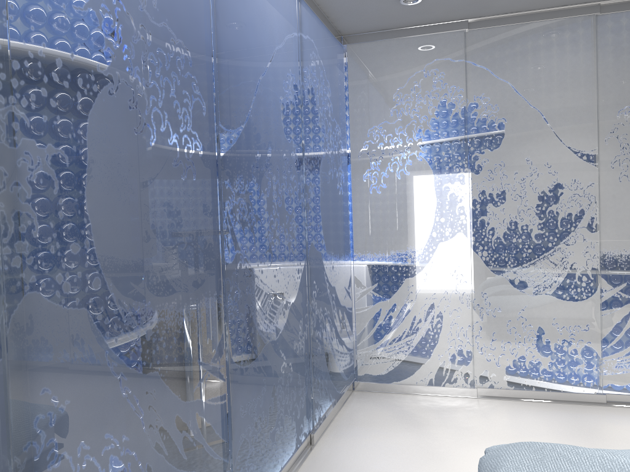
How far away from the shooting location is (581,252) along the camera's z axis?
3.78 metres

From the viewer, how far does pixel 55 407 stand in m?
1.38

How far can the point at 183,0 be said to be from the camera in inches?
79.6

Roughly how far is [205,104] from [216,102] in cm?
7

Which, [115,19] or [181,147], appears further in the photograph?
[181,147]

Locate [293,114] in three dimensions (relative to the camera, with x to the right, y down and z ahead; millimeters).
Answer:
(-125, -698, 3119)

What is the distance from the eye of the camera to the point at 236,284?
2.35 meters

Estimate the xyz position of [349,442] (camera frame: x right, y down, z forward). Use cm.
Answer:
(21, 125, 331)

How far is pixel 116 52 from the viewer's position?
1.64 meters

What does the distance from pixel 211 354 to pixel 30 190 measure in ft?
3.52

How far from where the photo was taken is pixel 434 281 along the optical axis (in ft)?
13.3

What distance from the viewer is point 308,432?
3256 millimetres

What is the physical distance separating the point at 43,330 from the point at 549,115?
3.53 metres

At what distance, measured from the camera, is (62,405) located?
1401 mm

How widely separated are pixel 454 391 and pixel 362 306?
93 centimetres

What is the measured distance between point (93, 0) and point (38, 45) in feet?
0.95

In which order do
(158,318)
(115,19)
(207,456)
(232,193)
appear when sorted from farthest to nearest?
(232,193) → (207,456) → (158,318) → (115,19)

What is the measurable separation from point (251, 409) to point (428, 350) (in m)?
1.98

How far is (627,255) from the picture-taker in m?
3.72

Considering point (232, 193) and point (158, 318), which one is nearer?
point (158, 318)

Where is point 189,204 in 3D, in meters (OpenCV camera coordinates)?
(-0.47, -0.12, 2.03)

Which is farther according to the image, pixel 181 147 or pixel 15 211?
pixel 181 147

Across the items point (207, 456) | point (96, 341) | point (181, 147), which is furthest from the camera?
point (207, 456)
